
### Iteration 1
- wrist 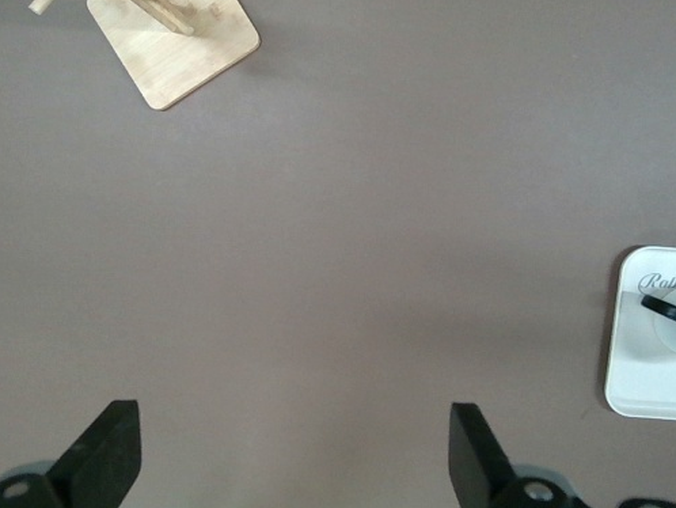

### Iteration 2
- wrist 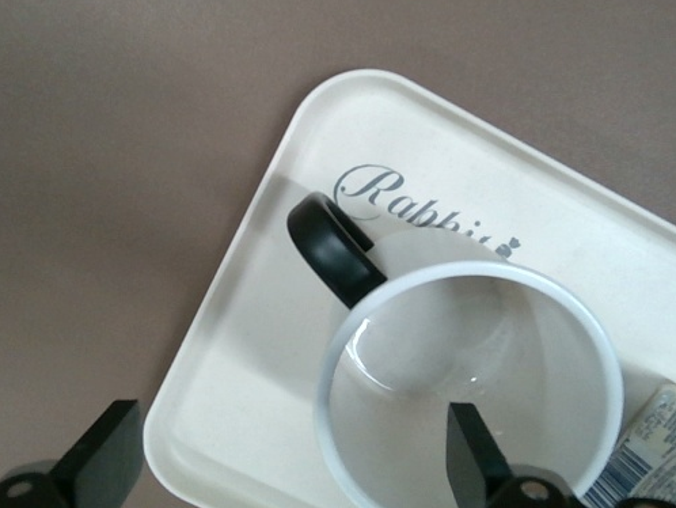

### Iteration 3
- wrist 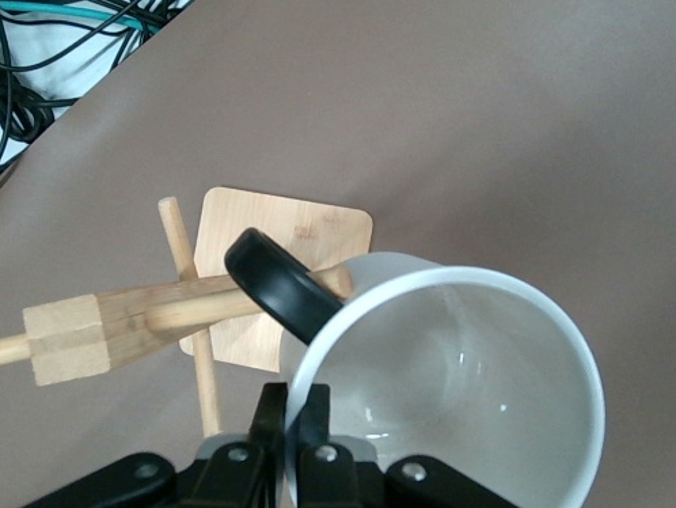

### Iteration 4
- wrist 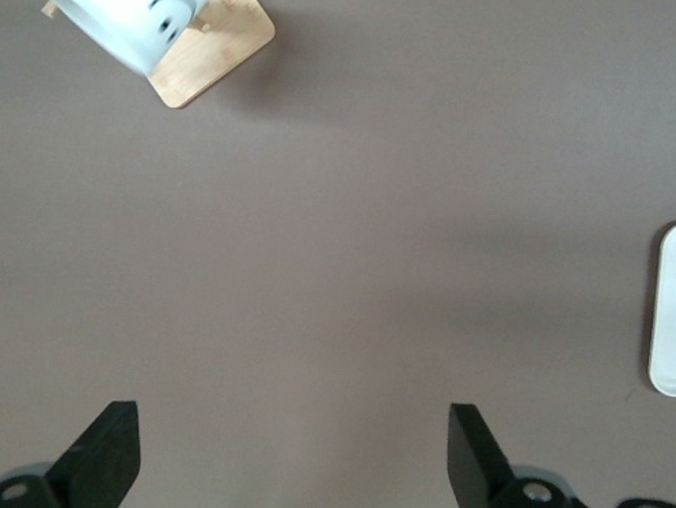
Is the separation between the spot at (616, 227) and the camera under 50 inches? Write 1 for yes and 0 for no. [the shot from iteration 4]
1
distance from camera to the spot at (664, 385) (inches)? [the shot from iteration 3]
Close to 19 inches.
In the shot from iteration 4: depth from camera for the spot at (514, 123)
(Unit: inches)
Around 24 inches.
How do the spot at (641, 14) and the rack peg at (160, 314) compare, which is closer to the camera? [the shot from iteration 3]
The rack peg at (160, 314) sits closer.
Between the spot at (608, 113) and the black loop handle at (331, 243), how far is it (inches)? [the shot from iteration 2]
About 6 inches apart.
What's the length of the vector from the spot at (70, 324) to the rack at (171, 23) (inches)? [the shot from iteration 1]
Estimated: 16 inches.
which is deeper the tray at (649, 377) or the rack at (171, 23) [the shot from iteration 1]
Farther: the tray
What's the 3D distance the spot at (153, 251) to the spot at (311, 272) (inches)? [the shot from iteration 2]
Just about 3 inches.
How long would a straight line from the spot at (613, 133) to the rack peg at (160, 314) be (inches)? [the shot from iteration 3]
Roughly 18 inches in a straight line.
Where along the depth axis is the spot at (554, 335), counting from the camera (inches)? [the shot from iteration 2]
Roughly 8 inches from the viewpoint.
